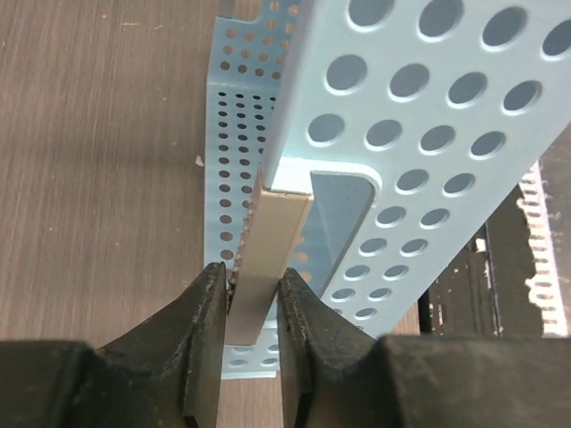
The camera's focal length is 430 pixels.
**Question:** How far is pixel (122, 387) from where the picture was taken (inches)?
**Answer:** roughly 1.7 inches

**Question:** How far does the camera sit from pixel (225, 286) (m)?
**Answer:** roughly 0.140 metres

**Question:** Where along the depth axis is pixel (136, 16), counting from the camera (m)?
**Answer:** roughly 0.398 metres

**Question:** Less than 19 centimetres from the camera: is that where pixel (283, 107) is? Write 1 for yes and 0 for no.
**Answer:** 1

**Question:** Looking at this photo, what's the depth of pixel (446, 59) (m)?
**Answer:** roughly 0.092 metres

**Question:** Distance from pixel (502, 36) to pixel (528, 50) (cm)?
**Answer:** roughly 0.6 centimetres

